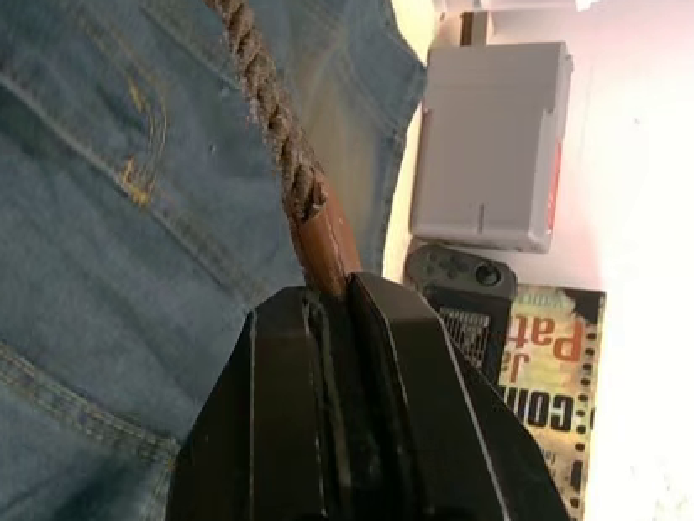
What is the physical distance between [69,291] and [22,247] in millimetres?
26

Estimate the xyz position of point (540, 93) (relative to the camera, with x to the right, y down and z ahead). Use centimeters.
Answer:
(16.8, -14.6, 58.3)

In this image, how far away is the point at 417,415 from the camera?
0.207 feet

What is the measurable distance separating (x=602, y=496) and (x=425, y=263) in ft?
0.800

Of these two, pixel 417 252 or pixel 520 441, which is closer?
pixel 520 441

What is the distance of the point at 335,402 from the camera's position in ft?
0.224

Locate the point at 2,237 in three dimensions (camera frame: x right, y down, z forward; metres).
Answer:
(-0.109, -0.007, 0.201)

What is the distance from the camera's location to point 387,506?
0.204 feet

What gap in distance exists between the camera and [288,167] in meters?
0.098

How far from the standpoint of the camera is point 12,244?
0.672 ft

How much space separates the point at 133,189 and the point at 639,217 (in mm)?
548

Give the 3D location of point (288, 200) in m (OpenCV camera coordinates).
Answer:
(-0.009, -0.009, 0.097)

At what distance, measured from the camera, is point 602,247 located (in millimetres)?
655

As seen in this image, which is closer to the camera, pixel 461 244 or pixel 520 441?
pixel 520 441

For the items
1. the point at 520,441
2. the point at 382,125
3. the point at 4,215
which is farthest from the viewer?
the point at 382,125

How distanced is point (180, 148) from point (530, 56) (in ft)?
1.340

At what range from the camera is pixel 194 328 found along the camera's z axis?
29.8 centimetres

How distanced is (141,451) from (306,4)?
275 mm

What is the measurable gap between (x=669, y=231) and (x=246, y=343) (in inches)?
25.91

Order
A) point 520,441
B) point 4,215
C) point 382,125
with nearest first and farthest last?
point 520,441, point 4,215, point 382,125

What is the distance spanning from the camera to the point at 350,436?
66 mm

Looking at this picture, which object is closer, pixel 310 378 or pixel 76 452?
pixel 310 378

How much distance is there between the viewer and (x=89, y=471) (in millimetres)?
239
